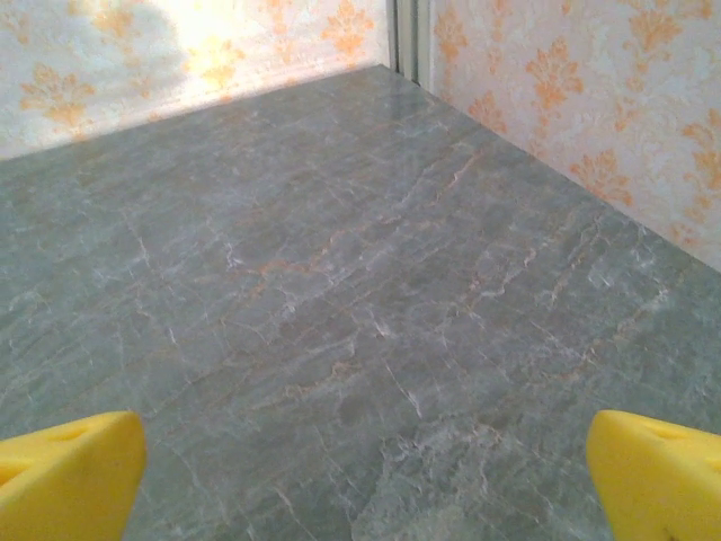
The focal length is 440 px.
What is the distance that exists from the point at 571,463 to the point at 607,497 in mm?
83

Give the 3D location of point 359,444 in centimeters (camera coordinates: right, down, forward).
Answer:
(-0.2, 7.0, 17.3)

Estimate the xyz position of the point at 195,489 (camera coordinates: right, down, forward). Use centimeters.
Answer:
(-6.4, 8.4, 16.5)

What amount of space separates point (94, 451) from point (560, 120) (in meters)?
0.371

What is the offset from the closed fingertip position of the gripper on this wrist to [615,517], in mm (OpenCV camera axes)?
(48, 14, -8)

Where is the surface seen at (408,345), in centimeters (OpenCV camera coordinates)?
(2.0, 3.7, 20.6)

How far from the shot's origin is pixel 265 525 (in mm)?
154

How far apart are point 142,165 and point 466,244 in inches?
10.67

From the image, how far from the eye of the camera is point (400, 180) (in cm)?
30.9

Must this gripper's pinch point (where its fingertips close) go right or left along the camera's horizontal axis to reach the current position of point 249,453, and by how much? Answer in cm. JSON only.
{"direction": "left", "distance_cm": 4.6}

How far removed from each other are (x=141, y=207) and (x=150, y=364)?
0.146 m

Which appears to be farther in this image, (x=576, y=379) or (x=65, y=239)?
(x=65, y=239)

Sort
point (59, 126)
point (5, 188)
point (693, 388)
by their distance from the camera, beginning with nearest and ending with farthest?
point (693, 388), point (5, 188), point (59, 126)

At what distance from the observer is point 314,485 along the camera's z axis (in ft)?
0.536

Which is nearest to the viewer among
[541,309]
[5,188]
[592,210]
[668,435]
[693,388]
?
[668,435]

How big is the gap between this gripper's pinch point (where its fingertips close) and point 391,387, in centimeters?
9.9

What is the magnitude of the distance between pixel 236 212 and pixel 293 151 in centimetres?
8.4

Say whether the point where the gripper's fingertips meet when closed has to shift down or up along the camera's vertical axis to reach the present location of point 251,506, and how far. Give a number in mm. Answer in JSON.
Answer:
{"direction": "down", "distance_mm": 52}

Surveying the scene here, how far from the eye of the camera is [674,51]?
0.255 metres

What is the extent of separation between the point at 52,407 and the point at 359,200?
0.659 feet

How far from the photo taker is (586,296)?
0.715 feet

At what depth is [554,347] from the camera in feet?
0.651

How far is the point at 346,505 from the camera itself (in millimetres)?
157

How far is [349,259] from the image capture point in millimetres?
253

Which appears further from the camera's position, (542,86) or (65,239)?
(542,86)

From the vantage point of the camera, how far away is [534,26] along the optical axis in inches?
13.37

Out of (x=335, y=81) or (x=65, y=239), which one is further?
(x=335, y=81)
